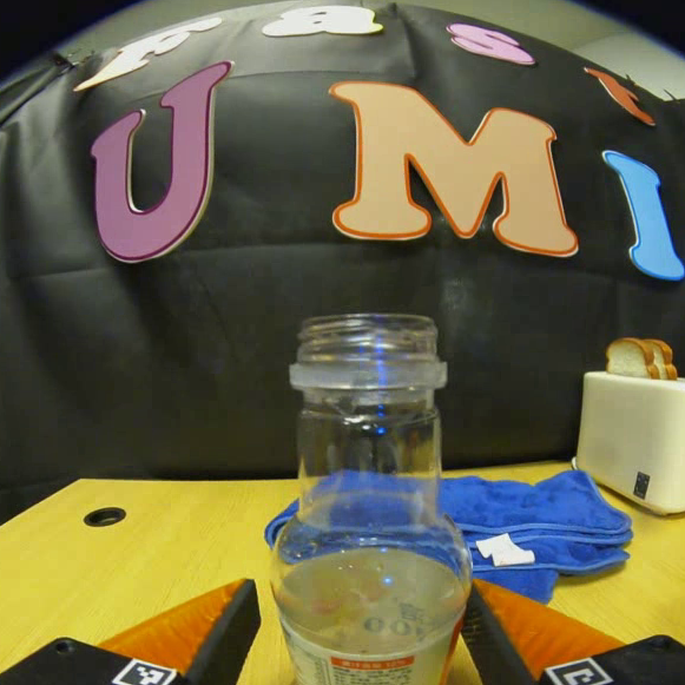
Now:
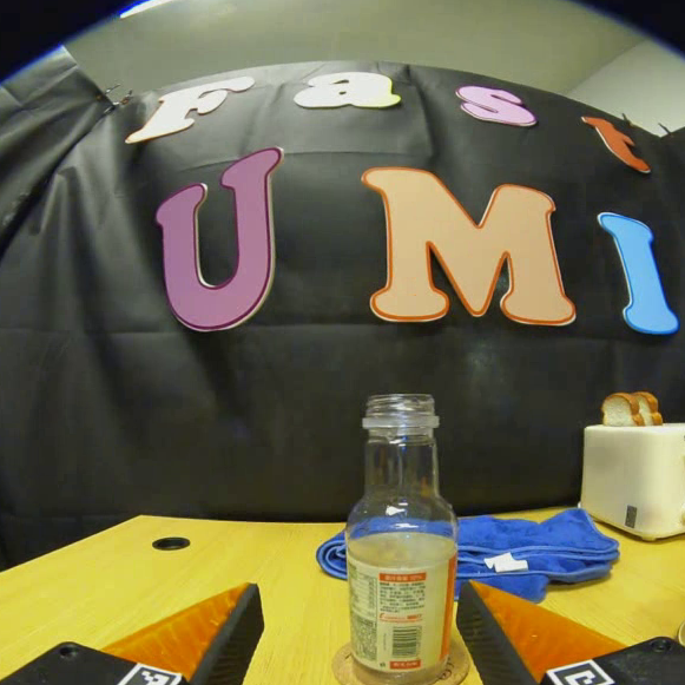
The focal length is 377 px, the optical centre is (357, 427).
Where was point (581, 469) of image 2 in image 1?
[579, 421]
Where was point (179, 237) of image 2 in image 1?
[112, 166]
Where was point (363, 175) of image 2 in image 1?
[332, 87]
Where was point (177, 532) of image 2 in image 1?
[114, 501]
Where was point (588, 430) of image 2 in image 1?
[590, 377]
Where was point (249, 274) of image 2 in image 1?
[183, 191]
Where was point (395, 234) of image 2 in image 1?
[367, 144]
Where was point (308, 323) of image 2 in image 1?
[256, 244]
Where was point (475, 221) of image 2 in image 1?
[465, 138]
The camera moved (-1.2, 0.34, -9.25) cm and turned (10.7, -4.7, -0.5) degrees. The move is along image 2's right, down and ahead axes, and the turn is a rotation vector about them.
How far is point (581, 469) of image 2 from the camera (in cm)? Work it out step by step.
Match in image 1: (579, 421)
Lens distortion: too large to triangulate
Depth ≈ 54.0 cm
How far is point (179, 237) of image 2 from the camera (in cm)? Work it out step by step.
Match in image 1: (112, 166)
Lens distortion: too large to triangulate
Depth ≈ 51.0 cm
